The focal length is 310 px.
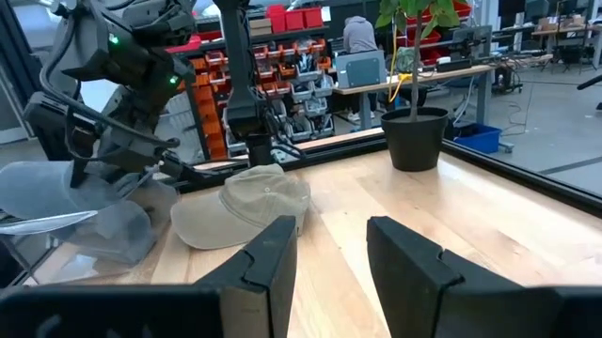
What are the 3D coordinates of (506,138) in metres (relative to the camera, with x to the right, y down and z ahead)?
(1.813, -0.277, 2.689)

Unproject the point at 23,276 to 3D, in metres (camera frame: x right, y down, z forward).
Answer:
(-0.377, 0.145, 0.409)

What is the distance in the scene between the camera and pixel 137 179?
449 millimetres

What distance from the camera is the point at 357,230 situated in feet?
1.333

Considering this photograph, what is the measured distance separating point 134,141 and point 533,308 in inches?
14.84

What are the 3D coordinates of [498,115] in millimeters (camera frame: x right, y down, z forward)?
(2131, -586, 3298)

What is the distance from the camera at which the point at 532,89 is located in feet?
13.363

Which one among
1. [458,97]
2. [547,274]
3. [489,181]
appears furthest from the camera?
[458,97]

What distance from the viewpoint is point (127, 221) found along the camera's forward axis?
418 millimetres

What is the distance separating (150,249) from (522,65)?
2.959m

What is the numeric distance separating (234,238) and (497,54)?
120.55 inches

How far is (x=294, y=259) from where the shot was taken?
95mm

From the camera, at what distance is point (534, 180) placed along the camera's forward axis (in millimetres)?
425

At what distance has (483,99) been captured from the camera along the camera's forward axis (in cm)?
263.5

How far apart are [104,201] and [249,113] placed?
28.8 cm

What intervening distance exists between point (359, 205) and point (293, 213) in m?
0.113

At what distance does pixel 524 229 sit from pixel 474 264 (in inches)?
14.47

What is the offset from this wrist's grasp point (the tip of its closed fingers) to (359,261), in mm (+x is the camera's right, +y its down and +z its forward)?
(55, 87, 241)

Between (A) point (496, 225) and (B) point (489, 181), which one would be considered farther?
(B) point (489, 181)

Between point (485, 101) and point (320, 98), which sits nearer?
point (320, 98)

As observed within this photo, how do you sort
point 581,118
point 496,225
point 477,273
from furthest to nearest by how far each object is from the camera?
1. point 581,118
2. point 496,225
3. point 477,273

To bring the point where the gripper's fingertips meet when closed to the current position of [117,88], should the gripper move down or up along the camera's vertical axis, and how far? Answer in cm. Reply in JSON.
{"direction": "up", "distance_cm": 11.7}

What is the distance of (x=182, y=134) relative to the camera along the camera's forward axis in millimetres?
2403

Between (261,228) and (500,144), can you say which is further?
(500,144)

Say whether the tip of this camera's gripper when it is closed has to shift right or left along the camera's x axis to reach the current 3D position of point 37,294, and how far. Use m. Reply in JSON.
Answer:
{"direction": "left", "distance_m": 0.041}

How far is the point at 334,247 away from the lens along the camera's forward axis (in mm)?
382

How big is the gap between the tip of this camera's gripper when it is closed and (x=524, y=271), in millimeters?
292
